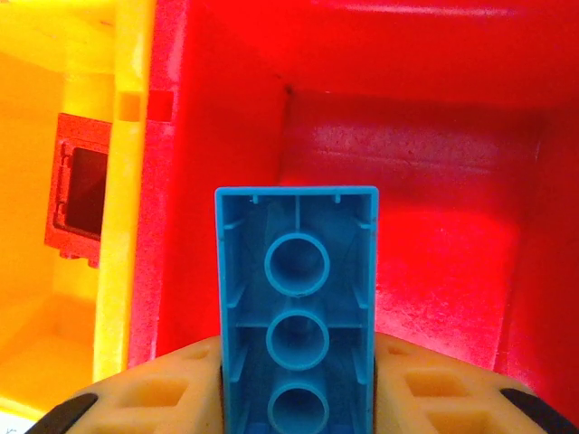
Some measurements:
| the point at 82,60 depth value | 14.5 centimeters. |
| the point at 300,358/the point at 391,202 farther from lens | The point at 391,202. |
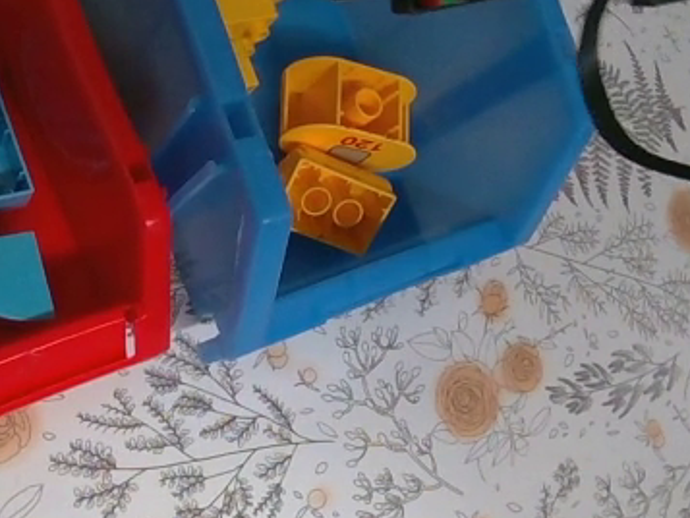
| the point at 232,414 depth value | 31.5 centimeters. |
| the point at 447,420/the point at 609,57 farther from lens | The point at 609,57. |
